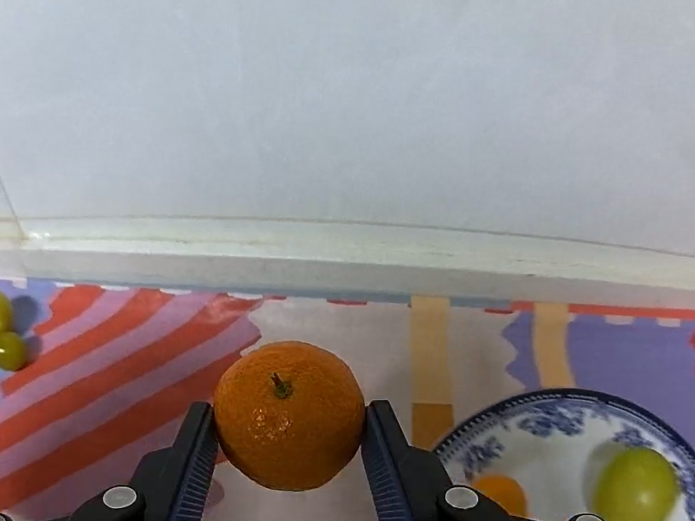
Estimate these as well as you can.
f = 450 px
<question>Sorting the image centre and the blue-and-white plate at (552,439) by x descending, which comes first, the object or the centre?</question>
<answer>The object</answer>
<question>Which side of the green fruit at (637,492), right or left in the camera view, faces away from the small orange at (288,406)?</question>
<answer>Right</answer>
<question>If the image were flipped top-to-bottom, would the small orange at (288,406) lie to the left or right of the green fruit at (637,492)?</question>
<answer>Left</answer>
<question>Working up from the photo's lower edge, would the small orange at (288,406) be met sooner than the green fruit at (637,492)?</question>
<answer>No</answer>
